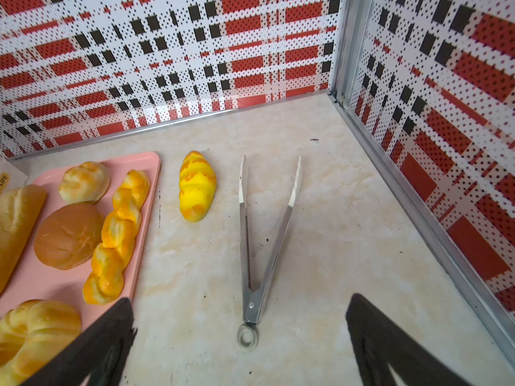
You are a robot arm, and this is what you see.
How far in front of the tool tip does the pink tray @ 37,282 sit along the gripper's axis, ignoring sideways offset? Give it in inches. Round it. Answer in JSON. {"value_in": 6}
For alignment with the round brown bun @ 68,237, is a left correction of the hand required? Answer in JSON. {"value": true}
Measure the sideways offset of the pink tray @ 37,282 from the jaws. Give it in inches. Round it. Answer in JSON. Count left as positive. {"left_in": 11}
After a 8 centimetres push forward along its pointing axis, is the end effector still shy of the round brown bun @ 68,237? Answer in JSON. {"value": true}
